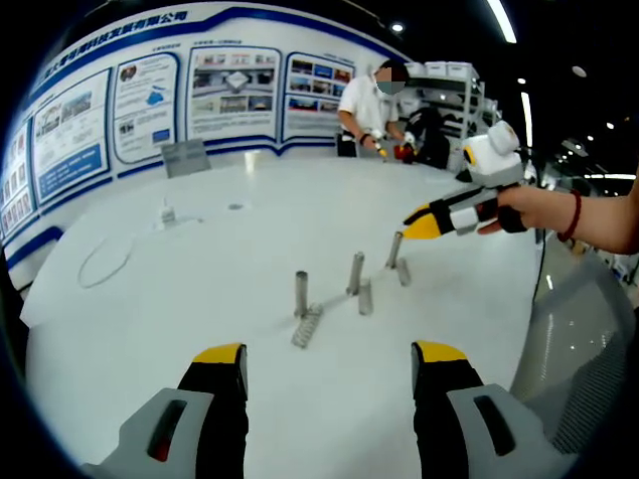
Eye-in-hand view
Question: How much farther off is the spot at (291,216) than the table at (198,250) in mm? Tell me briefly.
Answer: Something like 130 millimeters.

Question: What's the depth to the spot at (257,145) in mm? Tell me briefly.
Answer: Roughly 2058 millimeters.

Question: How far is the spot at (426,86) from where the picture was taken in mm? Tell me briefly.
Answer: Looks like 2016 millimeters.

